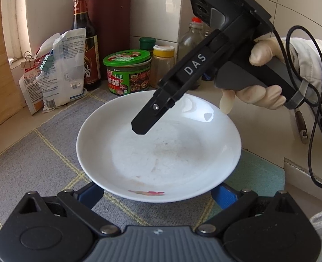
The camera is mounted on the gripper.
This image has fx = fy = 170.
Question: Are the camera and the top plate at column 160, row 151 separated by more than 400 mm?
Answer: nope

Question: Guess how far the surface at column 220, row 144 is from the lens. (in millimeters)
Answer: 162 mm

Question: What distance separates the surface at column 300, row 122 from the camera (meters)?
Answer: 0.316 m

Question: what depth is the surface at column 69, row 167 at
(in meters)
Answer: 0.203 m

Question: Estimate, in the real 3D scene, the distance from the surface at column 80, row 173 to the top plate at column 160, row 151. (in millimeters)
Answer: 112 mm

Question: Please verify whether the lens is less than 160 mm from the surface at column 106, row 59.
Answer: nope

